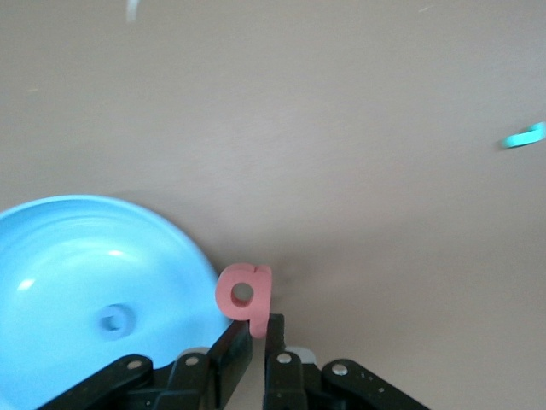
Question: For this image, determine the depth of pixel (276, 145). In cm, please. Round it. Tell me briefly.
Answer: About 26 centimeters from the camera.

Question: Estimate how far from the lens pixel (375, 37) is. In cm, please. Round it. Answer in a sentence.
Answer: Its depth is about 27 centimeters.

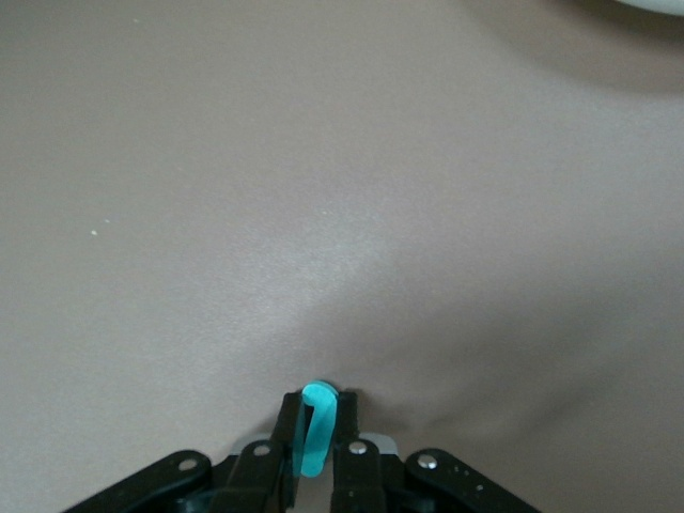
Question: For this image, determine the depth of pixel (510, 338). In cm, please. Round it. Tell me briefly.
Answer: About 16 centimeters from the camera.

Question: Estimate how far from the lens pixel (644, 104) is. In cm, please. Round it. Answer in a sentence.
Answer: Its depth is about 17 centimeters.

